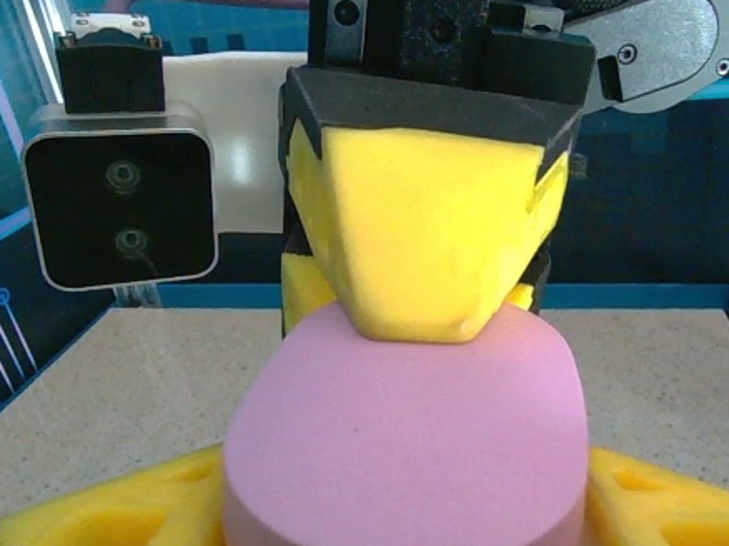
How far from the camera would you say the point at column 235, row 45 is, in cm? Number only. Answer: 69.1
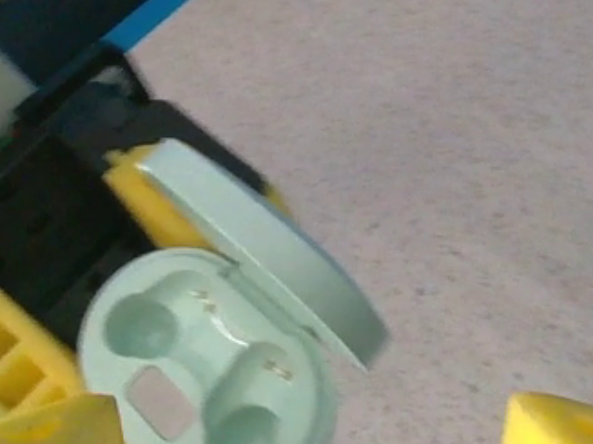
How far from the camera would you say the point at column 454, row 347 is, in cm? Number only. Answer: 43.2
